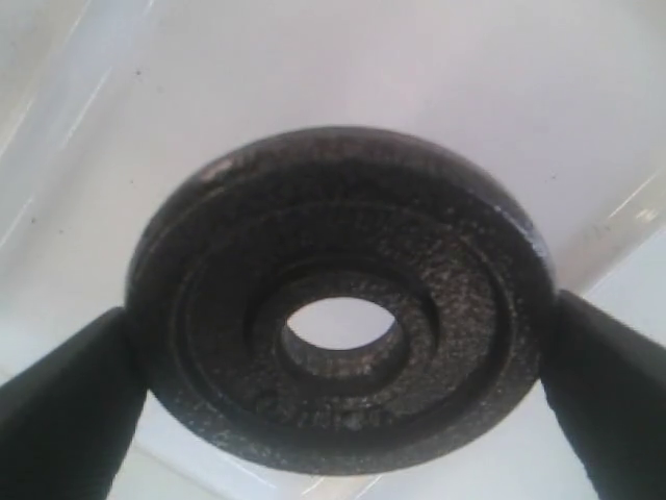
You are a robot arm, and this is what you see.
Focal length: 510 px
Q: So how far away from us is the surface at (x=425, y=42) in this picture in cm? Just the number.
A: 17.4
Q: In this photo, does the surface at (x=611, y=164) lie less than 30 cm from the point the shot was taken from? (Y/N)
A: Y
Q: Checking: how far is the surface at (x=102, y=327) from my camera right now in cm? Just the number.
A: 9.3
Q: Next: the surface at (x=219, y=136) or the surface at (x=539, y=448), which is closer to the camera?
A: surface at (x=219, y=136)
